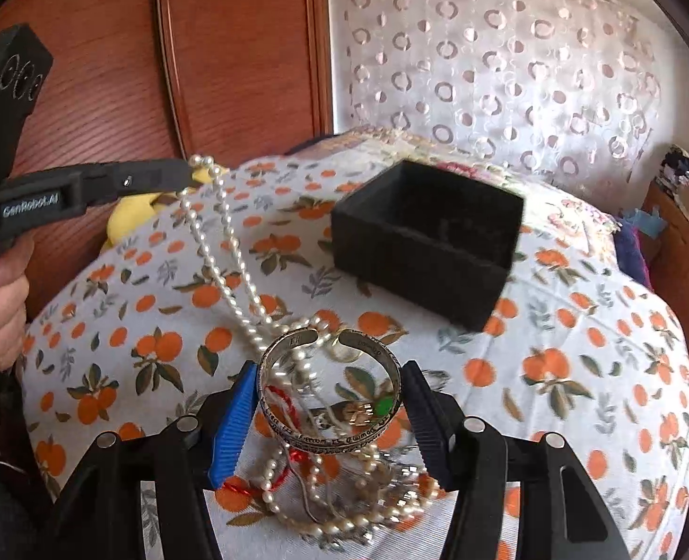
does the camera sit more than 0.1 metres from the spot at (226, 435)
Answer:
No
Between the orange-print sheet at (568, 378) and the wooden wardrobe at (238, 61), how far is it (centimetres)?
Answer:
115.7
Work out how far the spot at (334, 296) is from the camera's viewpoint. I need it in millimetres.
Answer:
216
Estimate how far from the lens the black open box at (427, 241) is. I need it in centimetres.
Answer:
16.9
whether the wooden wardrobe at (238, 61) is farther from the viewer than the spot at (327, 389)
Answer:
Yes
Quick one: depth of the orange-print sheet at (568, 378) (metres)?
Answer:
0.153
